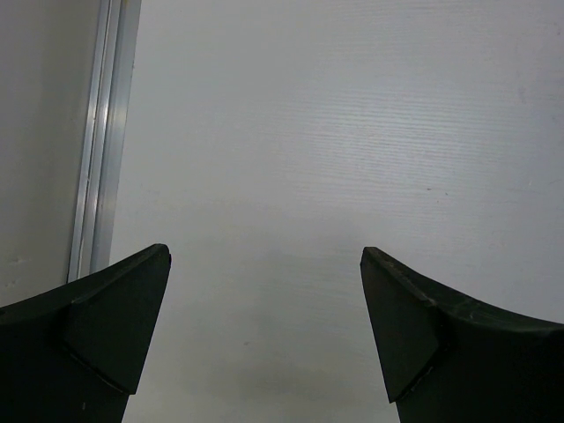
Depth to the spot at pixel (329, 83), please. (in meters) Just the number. 0.324
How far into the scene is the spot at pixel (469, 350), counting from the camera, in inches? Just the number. 2.5
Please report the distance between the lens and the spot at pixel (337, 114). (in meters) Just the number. 0.322
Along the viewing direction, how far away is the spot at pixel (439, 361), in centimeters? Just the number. 7.6
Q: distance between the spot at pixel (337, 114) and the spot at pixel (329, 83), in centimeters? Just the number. 3.1
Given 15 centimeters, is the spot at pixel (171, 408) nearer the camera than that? No.
